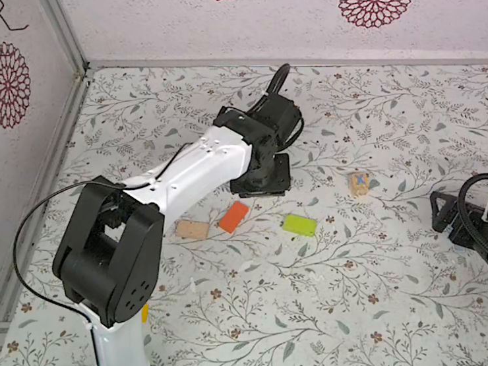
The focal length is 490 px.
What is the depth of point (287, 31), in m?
1.224
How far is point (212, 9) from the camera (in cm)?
116.2
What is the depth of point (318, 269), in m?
0.904
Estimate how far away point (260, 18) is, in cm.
118.3
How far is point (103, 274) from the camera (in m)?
0.491
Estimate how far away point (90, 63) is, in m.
1.273
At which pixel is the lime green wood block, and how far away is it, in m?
(298, 224), 0.961 m
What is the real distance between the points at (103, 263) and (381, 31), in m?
0.918
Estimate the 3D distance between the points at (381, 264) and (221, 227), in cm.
31.2
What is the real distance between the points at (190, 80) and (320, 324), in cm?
64.8
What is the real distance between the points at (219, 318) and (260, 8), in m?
0.680
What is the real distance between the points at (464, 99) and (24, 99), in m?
0.990
